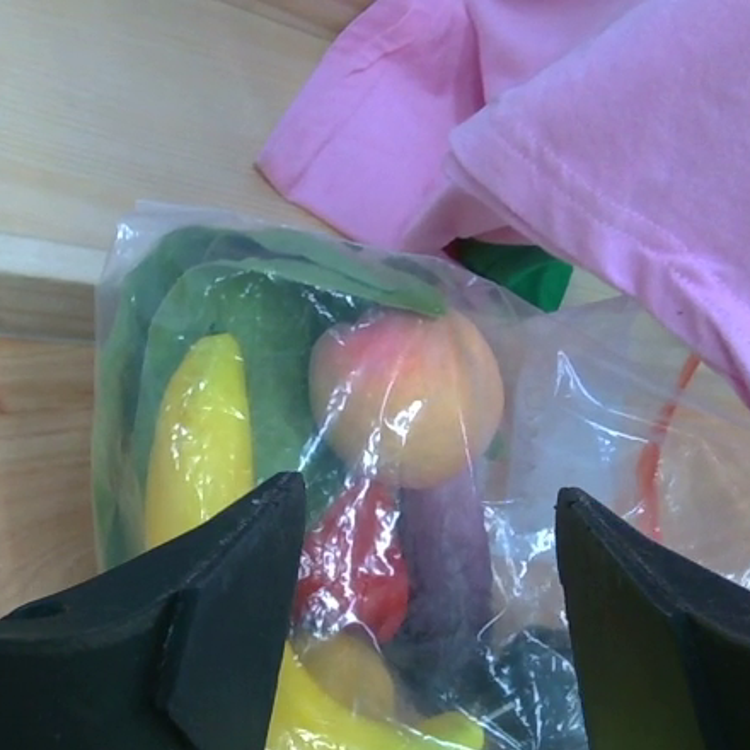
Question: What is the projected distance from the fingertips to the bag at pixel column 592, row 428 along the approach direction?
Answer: 6cm

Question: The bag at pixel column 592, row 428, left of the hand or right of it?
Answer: Right

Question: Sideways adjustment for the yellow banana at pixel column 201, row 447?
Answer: Left 7cm

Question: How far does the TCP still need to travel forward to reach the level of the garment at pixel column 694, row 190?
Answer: 7cm

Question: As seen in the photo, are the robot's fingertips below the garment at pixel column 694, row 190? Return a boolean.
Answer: True

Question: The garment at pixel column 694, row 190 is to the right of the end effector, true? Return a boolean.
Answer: True

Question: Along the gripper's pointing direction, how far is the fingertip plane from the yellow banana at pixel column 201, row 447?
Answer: 3cm

